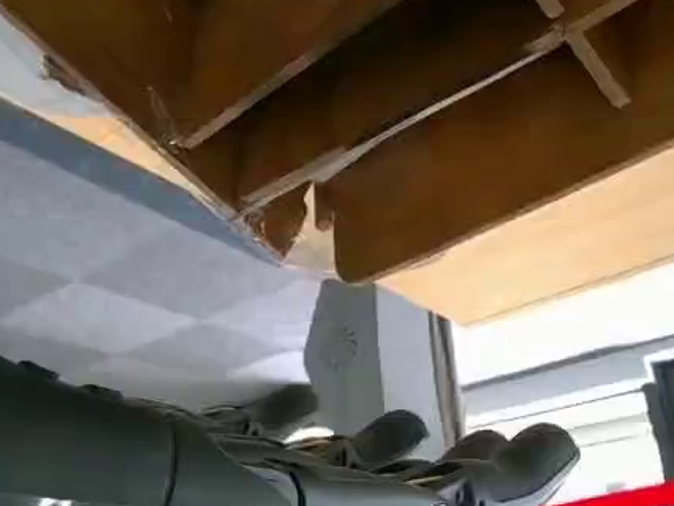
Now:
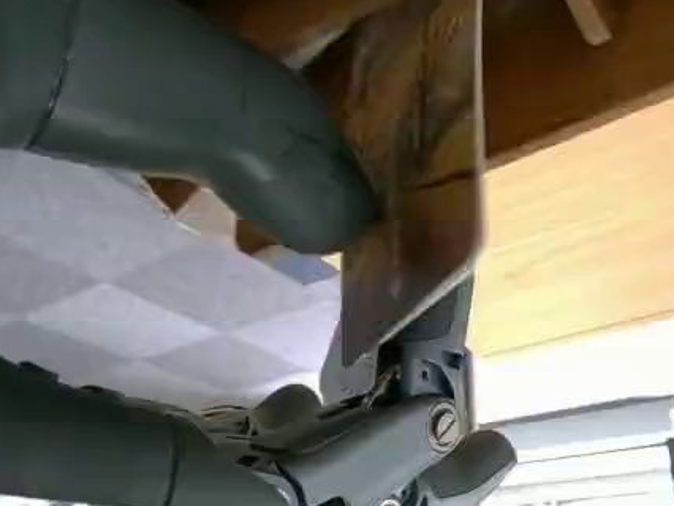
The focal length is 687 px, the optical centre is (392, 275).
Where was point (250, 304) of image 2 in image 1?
[227, 287]
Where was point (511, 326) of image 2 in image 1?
[495, 293]
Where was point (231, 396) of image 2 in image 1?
[214, 379]
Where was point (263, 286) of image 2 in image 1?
[238, 269]
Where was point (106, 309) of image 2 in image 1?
[82, 304]
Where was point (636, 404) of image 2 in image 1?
[612, 353]
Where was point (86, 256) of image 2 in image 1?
[57, 254]
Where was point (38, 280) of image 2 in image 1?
[10, 281]
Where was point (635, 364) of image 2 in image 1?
[607, 315]
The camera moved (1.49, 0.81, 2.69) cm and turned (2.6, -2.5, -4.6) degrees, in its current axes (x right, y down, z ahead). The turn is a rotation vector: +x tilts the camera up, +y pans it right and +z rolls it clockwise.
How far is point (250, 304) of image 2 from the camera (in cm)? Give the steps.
Same point in image 1: (227, 287)
Lens distortion: small
With the camera's turn undone = (227, 287) rotated by (-2.6, 2.5, 4.6) degrees = (256, 306)
Parallax in x = 256 - 250 = 6 px, too small to triangulate
Depth ~ 244.9 cm
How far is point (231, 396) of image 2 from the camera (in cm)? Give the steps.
Same point in image 1: (214, 379)
Lens distortion: small
With the camera's turn undone = (214, 379) rotated by (-2.6, 2.5, 4.6) degrees = (235, 396)
Parallax in x = 235 - 231 = 4 px, too small to triangulate
Depth ~ 347.3 cm
